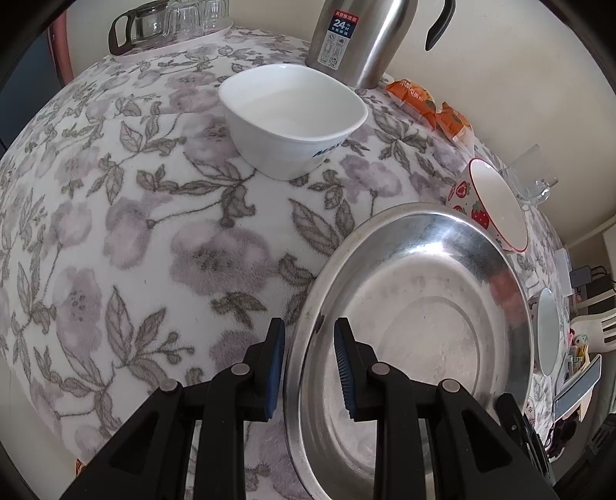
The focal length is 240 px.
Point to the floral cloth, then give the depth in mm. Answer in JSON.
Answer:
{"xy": [153, 230], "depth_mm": 151}

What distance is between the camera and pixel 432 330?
0.505ft

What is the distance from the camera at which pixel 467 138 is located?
261 millimetres

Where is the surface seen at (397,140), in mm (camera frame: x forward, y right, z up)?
(237, 106, 146)

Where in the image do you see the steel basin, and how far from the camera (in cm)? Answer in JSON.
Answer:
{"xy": [416, 339], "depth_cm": 14.9}

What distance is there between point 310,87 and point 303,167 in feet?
0.30

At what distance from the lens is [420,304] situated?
6.18 inches

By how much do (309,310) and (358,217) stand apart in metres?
0.12

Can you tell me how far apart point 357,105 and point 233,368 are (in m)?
0.20

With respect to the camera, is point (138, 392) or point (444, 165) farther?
point (444, 165)

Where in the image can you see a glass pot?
(139, 27)

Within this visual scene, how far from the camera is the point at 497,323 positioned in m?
0.16

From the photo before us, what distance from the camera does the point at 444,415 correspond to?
52 millimetres

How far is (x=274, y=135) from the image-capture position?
5.09 inches

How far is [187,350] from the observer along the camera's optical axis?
133mm

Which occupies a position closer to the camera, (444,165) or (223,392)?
(223,392)

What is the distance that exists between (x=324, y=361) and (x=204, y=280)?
3.71 inches

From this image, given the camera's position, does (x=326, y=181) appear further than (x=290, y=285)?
Yes

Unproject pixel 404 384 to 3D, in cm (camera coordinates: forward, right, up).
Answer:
(6.5, 3.2, -3.9)

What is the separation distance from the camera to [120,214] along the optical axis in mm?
146

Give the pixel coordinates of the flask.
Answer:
(357, 34)
